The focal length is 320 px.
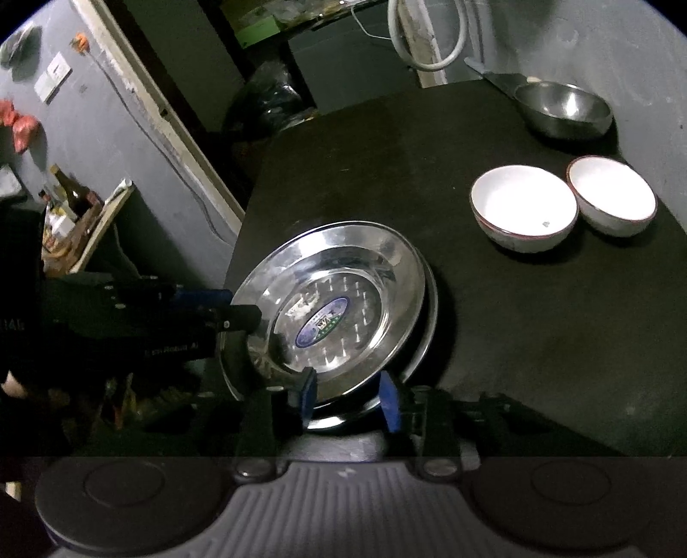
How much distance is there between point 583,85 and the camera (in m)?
0.259

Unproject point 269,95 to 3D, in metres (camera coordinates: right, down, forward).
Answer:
(-0.437, -1.076, 1.441)

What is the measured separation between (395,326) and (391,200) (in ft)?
0.599

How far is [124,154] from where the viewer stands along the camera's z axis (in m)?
0.738

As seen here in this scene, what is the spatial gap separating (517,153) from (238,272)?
339 mm

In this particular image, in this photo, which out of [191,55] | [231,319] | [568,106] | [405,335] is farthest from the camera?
[191,55]

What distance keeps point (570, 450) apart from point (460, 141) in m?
0.372

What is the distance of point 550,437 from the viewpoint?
6.1 cm

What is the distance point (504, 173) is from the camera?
0.236 m

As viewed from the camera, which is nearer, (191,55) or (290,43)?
(290,43)

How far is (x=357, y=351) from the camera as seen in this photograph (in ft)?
0.603

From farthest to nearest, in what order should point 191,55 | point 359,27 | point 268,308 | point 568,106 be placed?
point 191,55
point 359,27
point 568,106
point 268,308

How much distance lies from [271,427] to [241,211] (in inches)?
42.56

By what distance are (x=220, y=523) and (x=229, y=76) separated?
6.876ft

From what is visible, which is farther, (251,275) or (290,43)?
(290,43)

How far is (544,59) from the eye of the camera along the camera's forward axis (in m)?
0.315

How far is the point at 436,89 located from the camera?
451mm

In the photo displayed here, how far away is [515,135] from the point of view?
31.7 centimetres

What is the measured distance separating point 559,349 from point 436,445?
164 millimetres

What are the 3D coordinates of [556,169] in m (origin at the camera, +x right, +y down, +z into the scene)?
(0.217, -0.132, 0.265)

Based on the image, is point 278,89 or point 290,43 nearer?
point 290,43

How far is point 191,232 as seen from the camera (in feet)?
3.361

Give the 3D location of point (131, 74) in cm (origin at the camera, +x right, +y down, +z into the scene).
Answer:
(-60.1, -60.8, 55.9)
